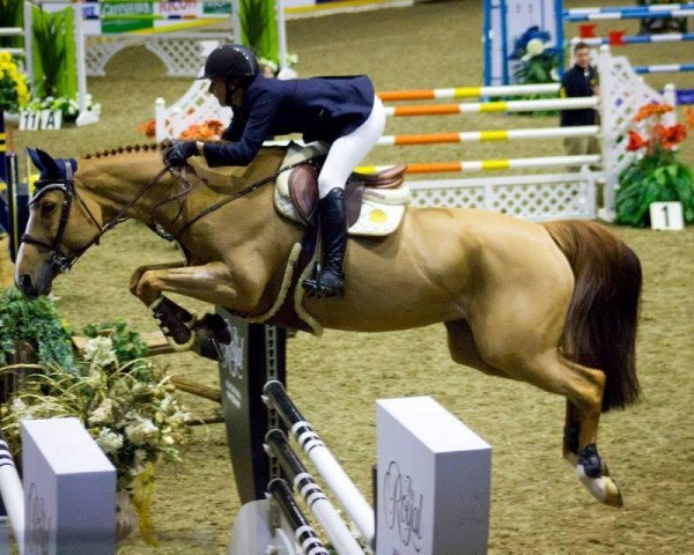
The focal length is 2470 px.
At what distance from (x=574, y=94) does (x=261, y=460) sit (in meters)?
11.9

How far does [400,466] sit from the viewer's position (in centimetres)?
445

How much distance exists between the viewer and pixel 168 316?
342 inches

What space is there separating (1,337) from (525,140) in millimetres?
15208

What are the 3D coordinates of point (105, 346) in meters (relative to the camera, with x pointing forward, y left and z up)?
(9.14, 0.89, -0.25)

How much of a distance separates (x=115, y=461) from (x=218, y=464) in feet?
7.48

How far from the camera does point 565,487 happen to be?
9.82 meters

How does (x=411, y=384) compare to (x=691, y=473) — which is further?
(x=411, y=384)

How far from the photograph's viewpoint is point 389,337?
14392 mm

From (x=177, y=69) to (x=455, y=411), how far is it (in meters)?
20.2

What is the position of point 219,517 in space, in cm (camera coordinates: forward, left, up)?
(940, 49, -91)

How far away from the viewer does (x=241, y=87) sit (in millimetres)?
8624

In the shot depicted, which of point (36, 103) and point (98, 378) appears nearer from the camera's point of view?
point (98, 378)

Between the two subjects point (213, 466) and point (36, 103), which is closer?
point (213, 466)

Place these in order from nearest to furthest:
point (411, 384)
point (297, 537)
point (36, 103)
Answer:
1. point (297, 537)
2. point (411, 384)
3. point (36, 103)

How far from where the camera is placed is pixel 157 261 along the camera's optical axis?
17379 mm

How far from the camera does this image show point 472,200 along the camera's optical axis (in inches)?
767

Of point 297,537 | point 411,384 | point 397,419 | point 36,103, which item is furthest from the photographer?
point 36,103

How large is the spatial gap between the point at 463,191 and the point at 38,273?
433 inches

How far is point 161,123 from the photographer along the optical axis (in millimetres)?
19868

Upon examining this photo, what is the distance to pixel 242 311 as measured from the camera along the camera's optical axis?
8814 millimetres

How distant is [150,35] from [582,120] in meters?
11.2

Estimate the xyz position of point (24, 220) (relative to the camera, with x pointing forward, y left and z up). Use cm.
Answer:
(1612, 211, 37)
